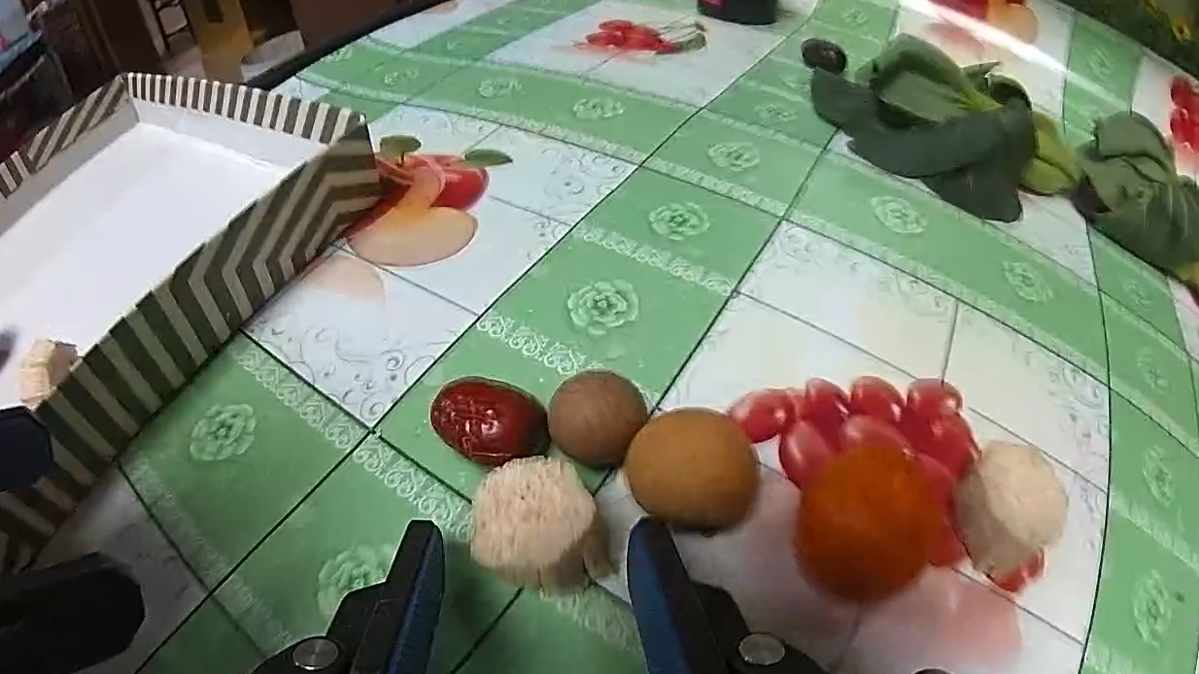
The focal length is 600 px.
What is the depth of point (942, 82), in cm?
19.7
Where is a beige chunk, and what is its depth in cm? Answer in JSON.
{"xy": [539, 529], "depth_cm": 11.6}
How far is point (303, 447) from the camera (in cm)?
15.5
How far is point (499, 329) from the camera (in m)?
0.173
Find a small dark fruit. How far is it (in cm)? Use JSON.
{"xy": [820, 55], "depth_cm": 26.4}
